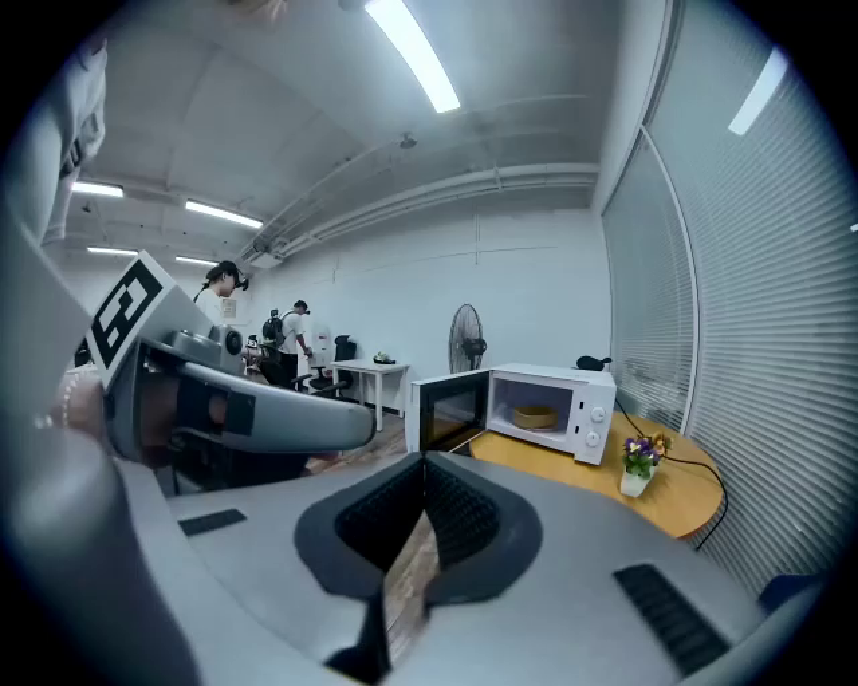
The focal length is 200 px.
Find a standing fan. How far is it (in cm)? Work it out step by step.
Pixel: (465, 334)
Opposite edges: (449, 338), (483, 338)
Span in the image = 483 − 449 = 34 px
Physical span ≈ 31.0 cm
Distance = focal length × physical span / span in the image = 200 × 31.0 / 34 = 182.4 cm
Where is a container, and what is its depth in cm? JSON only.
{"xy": [536, 417], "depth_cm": 63.5}
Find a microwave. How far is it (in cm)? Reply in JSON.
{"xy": [582, 407], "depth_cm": 50.7}
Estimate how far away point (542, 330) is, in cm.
189.9
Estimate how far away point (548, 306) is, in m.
1.867
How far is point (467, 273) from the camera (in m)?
2.259
